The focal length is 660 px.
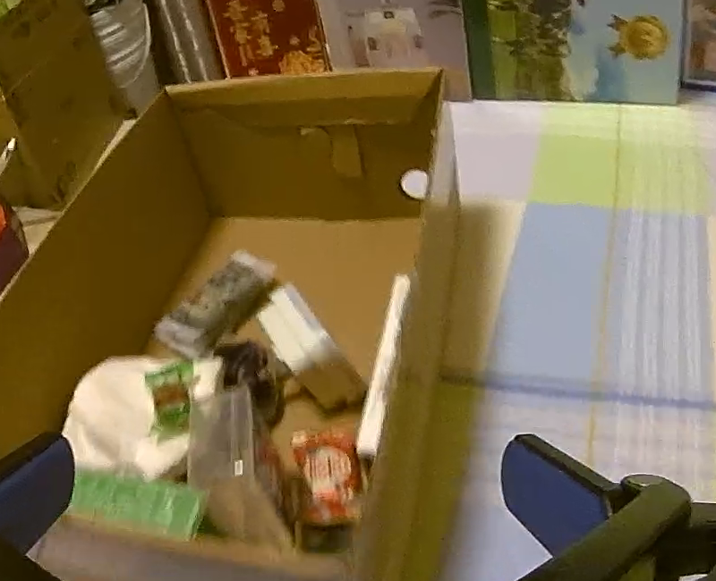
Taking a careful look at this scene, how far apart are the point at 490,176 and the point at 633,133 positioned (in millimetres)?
146

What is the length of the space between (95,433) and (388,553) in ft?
0.595

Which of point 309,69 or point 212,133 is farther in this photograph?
point 309,69

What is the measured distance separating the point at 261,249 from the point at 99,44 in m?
1.111

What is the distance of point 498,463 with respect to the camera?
358 mm

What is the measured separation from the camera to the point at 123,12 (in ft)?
4.557

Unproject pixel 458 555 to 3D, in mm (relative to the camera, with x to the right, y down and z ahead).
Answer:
(54, 135, 323)

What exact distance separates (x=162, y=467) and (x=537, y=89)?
18.55 inches

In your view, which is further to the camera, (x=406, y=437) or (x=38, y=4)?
(x=38, y=4)

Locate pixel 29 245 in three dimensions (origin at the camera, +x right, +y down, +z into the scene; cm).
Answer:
(-57.5, -7.9, 107.5)

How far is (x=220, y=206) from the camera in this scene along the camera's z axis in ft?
1.777

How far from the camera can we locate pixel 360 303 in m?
0.461

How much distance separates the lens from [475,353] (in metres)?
0.415

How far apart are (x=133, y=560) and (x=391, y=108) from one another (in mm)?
327

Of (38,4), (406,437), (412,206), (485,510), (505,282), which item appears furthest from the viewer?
(38,4)

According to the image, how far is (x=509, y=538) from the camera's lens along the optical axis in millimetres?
325

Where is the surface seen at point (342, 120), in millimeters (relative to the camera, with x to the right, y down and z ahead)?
(-10, -118, 454)

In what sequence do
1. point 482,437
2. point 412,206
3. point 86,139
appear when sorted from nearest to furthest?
point 482,437 → point 412,206 → point 86,139

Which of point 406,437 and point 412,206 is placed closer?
point 406,437

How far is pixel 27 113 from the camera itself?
1086 mm

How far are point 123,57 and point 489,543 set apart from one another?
144.7cm

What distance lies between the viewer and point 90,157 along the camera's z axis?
1.307 metres

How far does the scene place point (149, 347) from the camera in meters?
0.457
